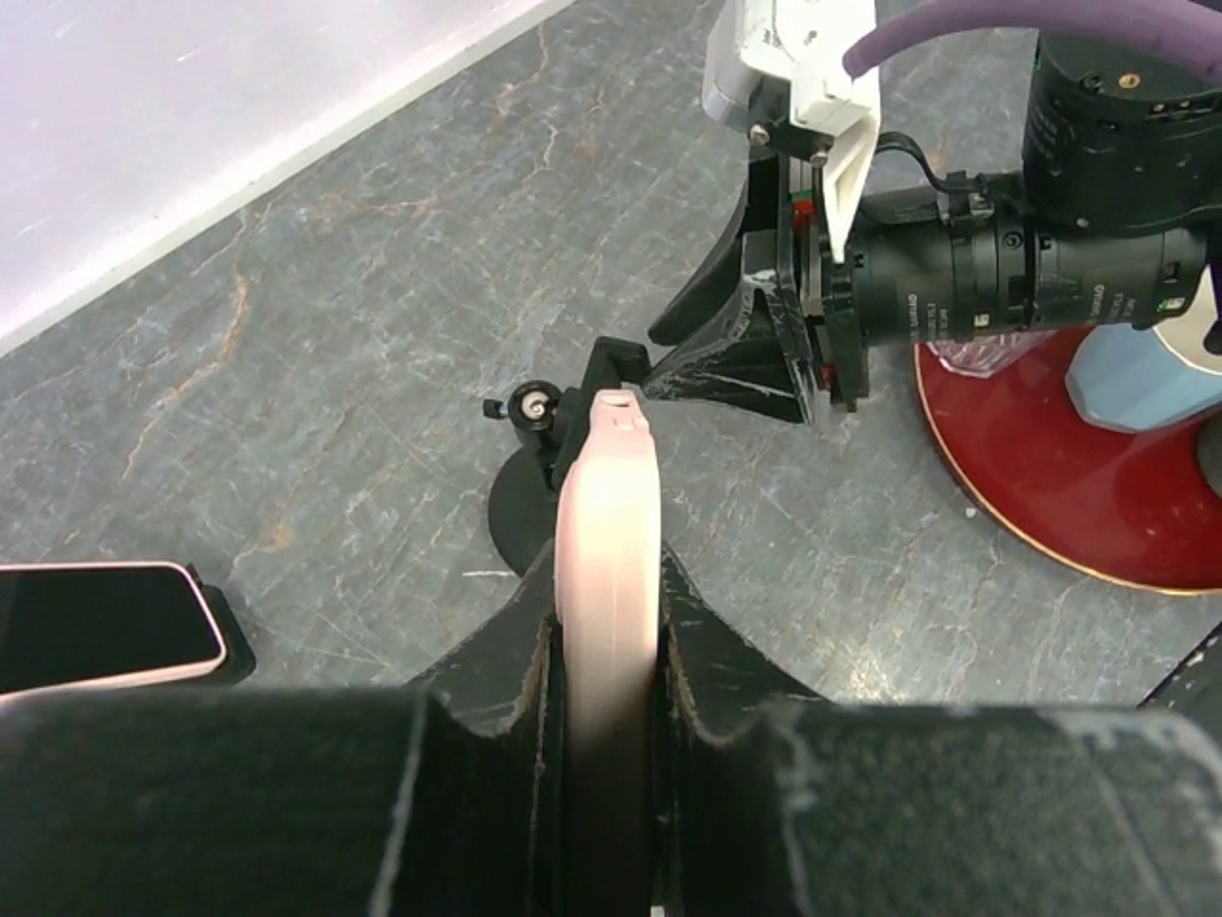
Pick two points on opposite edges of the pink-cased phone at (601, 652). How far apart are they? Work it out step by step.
Real size ≈ 1.1 cm
Opposite edges: (564, 652), (655, 652)
Apparent size = 655 - 564 = 91 px
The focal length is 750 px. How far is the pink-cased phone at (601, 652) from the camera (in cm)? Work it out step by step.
Depth = focal length * real size / apparent size = 750 * 1.1 / 91 = 9.1 cm
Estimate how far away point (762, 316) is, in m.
0.272
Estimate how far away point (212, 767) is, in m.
0.032
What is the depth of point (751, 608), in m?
0.488
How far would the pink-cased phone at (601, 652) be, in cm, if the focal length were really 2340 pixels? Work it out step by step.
Depth = focal length * real size / apparent size = 2340 * 1.1 / 91 = 28.3 cm
